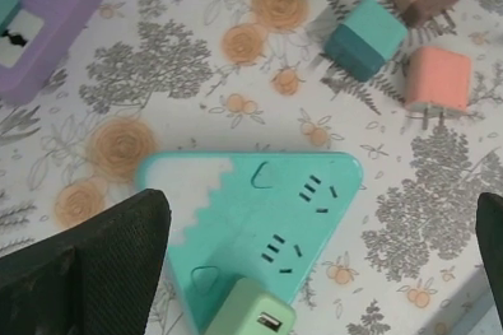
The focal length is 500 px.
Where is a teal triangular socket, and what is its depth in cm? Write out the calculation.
Position in the image: (257, 214)
Edge pixels: (170, 273), (346, 210)
Size in the image = √((346 - 170)² + (273 - 210)²) = 187 px
Actual size ≈ 11.0 cm
Depth = focal length · actual size / size in the image = 500 · 11.0 / 187 = 29.4 cm
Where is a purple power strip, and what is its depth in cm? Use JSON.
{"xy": [54, 22], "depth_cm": 28.8}
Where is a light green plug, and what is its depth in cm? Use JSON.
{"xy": [247, 331], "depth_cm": 23.5}
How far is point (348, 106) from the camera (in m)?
0.358
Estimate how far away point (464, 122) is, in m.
0.380
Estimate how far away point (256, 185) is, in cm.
28.8
